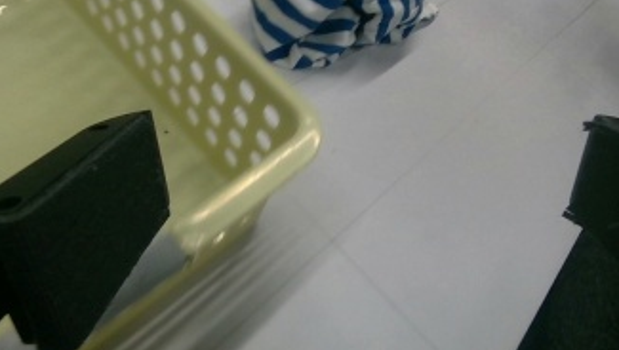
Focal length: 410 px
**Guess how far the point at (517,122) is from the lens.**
Approximately 307 mm.

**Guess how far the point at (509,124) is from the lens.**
Approximately 304 mm.

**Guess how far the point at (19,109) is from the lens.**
Approximately 213 mm.

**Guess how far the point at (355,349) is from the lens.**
Approximately 193 mm.

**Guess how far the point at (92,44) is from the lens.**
Approximately 244 mm.

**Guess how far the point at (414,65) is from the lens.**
Approximately 311 mm.

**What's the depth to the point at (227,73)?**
Approximately 170 mm.

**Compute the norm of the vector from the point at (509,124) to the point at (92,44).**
Approximately 285 mm.

